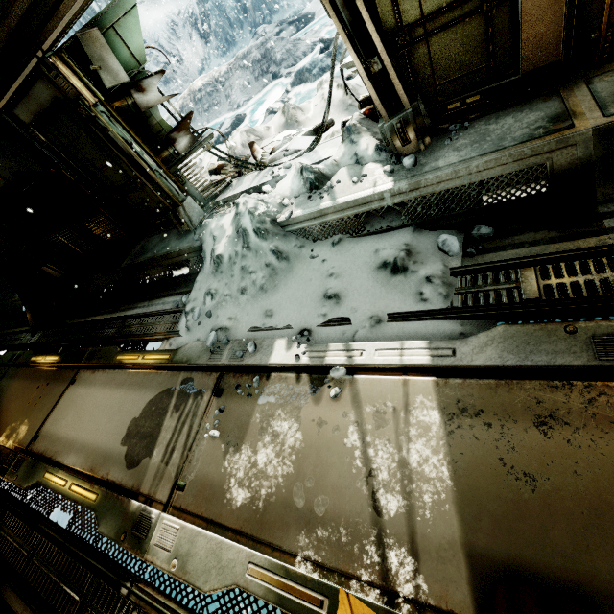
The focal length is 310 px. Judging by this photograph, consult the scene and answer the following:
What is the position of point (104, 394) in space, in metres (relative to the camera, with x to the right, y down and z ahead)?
(-3.04, 1.31, 4.60)

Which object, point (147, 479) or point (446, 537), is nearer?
point (446, 537)

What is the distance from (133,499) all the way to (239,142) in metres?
7.11

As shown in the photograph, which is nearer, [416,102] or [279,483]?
[279,483]

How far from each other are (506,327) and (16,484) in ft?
20.7

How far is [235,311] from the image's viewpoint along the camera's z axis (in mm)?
4047

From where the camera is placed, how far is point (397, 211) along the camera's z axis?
353 cm

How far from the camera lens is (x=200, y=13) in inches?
973

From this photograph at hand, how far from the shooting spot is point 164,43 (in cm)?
2630

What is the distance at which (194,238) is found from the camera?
5121 mm

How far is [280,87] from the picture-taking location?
1413 cm

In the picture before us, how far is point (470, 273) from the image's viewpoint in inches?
108

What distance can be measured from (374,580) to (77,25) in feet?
145

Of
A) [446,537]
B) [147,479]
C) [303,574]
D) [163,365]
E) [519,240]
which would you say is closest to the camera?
[446,537]

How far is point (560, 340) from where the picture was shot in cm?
210

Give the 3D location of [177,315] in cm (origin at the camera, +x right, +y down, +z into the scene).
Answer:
(-204, 13, 486)

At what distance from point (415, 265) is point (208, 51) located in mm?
32610

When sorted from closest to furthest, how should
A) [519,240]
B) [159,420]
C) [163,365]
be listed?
1. [519,240]
2. [159,420]
3. [163,365]

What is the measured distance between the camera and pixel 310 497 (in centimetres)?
234

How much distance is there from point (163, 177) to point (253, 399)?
13.2 feet

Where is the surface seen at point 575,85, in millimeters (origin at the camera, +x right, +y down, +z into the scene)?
(2508, -2068, 2871)

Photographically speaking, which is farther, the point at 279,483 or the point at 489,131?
the point at 489,131

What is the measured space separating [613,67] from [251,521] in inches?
198
